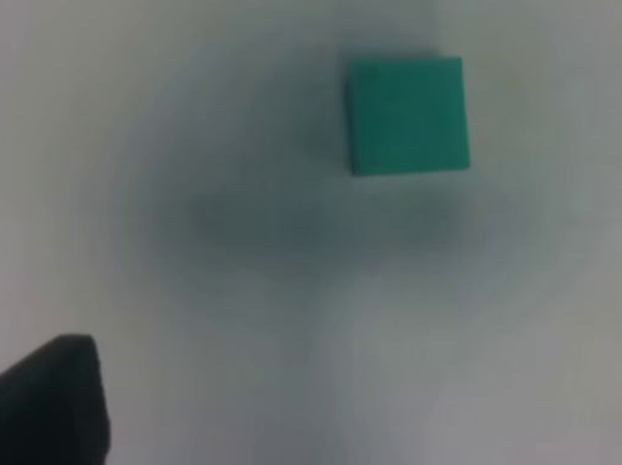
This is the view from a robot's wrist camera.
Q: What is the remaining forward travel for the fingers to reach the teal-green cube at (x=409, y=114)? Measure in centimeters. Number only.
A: 14.0
